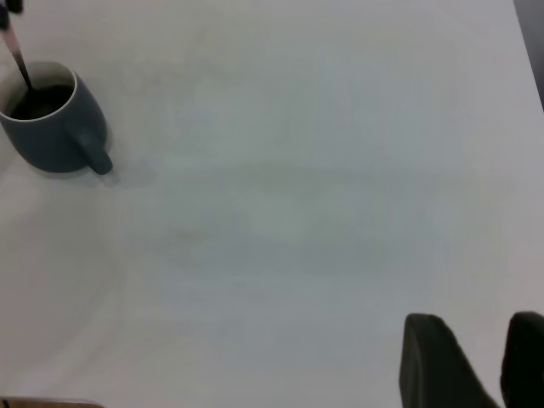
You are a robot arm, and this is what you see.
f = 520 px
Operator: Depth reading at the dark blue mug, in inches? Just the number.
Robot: 20.0
